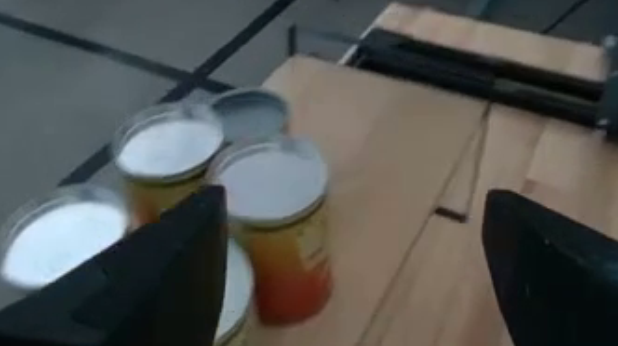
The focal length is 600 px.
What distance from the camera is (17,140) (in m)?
2.066

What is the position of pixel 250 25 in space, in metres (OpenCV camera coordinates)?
(-0.252, -0.636, 2.541)

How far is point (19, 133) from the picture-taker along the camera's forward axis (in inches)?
82.31

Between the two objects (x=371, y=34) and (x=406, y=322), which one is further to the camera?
(x=371, y=34)

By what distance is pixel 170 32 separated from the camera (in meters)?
2.537

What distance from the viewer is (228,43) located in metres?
2.438

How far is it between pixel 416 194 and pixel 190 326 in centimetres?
38.4

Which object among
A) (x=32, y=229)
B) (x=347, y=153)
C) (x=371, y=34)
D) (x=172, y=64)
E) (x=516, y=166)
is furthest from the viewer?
(x=172, y=64)

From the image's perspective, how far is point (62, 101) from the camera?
2217 mm

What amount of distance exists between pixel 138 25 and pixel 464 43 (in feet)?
6.666

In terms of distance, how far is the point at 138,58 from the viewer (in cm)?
240.0

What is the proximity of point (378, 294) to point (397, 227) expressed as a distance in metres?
0.058

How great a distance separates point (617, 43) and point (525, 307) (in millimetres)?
831

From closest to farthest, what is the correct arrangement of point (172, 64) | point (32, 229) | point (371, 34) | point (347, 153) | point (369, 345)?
point (32, 229) → point (347, 153) → point (369, 345) → point (371, 34) → point (172, 64)

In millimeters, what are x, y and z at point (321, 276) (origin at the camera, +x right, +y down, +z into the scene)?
(7, 60, 365)

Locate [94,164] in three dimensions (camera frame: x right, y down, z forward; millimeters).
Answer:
(-696, -30, 1958)

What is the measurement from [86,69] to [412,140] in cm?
212.3

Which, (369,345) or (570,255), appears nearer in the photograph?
(570,255)

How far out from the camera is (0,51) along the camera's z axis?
247.3cm

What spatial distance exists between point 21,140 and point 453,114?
6.246ft

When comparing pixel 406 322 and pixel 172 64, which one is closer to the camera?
pixel 406 322

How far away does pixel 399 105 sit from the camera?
1.752 ft

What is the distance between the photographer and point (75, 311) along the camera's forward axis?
0.064 m
